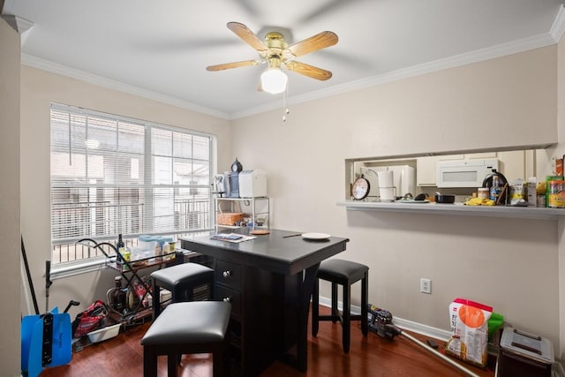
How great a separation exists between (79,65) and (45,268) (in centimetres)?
193

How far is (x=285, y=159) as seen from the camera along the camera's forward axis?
350 cm

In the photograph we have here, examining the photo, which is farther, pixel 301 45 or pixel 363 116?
pixel 363 116

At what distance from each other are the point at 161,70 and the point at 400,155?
8.29 feet

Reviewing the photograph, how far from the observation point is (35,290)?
2355 mm

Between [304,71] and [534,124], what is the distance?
1835 mm

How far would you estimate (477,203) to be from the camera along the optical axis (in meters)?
2.12

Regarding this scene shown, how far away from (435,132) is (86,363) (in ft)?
11.6

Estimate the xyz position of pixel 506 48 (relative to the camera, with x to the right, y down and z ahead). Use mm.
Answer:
(1806, -1133, 2107)

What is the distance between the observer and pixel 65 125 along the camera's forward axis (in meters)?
2.63

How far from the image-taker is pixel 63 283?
2512 millimetres

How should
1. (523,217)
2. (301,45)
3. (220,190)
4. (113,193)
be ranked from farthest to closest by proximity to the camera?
(220,190) > (113,193) > (523,217) > (301,45)

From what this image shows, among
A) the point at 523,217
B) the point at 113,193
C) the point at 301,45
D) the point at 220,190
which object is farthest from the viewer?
the point at 220,190

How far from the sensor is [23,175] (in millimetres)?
2299

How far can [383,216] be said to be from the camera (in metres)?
2.73

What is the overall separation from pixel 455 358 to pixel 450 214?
118cm

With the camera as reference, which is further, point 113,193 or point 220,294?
point 113,193

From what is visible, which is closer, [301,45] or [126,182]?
[301,45]

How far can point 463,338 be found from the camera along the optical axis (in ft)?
6.84

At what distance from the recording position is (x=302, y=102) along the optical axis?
10.8ft

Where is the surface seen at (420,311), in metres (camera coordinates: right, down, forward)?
(1.33, 1.18, 2.52)

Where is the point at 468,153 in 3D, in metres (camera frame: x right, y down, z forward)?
(1.69, -0.32, 2.38)

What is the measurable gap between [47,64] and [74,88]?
0.88 ft
